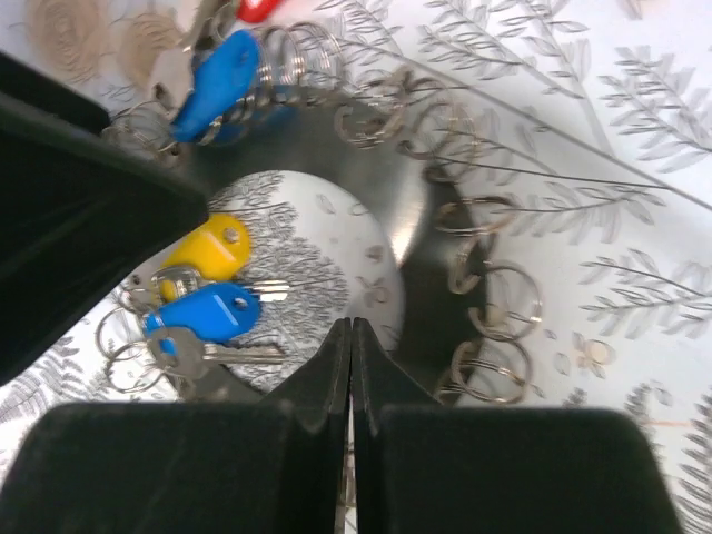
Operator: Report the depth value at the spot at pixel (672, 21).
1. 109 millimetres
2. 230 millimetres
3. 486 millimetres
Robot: 1
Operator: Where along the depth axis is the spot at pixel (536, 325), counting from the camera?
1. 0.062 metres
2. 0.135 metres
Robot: 2
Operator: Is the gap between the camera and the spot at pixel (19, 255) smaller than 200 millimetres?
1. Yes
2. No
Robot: 1
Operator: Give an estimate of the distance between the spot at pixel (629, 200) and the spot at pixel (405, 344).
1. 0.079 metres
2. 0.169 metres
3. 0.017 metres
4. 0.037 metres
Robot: 1
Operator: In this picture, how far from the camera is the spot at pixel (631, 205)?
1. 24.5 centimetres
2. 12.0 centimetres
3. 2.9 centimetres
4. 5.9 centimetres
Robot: 2
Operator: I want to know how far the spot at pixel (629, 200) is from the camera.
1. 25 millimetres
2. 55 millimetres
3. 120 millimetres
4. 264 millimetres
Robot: 3
